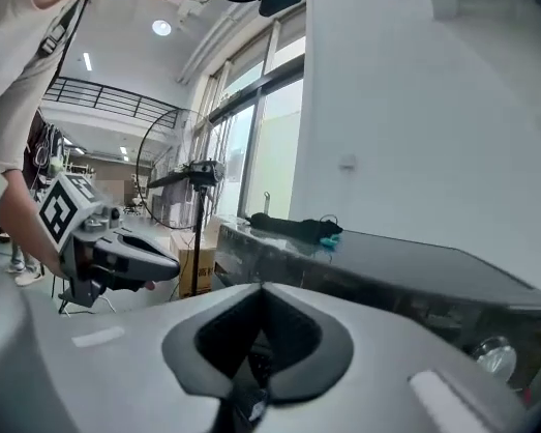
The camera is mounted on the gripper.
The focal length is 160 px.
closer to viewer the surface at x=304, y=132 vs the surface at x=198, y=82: surface at x=304, y=132
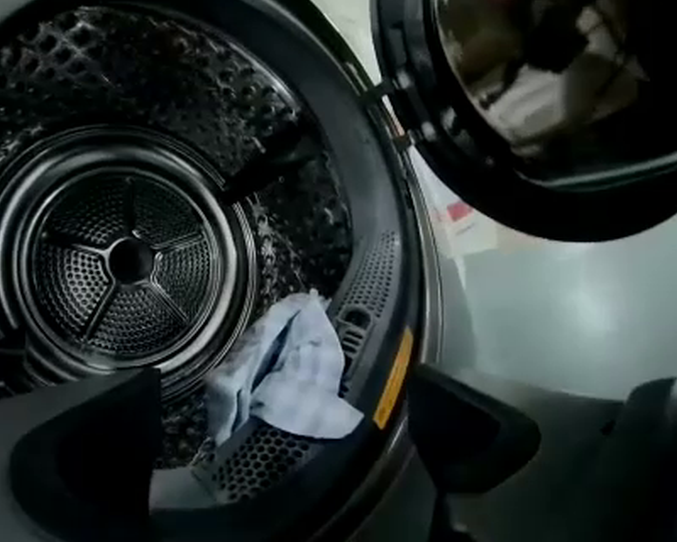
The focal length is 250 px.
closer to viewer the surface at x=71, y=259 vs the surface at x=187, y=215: surface at x=71, y=259
